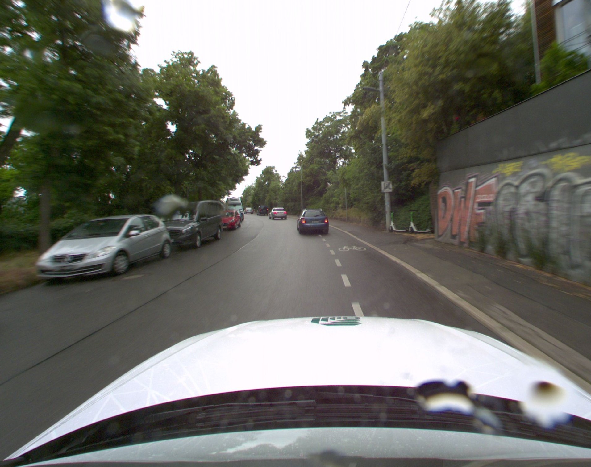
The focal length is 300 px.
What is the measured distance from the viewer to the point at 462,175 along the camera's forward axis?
8768 mm

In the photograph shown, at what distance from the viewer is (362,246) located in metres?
11.3

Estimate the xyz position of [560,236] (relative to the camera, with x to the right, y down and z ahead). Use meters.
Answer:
(4.90, 0.07, 5.00)

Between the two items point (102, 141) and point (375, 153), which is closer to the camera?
point (102, 141)

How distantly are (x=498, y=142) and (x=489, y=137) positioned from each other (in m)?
0.47

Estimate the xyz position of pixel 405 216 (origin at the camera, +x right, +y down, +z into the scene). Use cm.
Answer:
(567, -86, 1481)

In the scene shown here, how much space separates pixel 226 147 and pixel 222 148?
1.32 m

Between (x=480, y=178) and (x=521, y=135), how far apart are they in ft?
6.36

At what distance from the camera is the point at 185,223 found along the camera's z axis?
527 inches

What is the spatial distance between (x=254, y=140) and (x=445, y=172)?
13.0 m

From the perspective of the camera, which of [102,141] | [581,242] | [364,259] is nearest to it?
[581,242]

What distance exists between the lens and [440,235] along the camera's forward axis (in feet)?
33.8

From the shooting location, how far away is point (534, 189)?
5649 millimetres

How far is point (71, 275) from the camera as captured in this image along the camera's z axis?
8.05 m

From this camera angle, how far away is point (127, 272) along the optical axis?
8667 millimetres

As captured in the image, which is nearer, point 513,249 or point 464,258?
point 513,249

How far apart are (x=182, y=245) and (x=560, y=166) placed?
12646mm

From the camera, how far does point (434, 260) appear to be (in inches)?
284

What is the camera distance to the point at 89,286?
743cm

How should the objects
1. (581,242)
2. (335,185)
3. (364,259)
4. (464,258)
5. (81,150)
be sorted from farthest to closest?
(335,185) → (81,150) → (364,259) → (464,258) → (581,242)

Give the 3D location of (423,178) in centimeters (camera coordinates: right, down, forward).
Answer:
(503, -212, 1101)

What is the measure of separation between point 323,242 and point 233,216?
12826 millimetres

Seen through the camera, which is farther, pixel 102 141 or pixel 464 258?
pixel 102 141
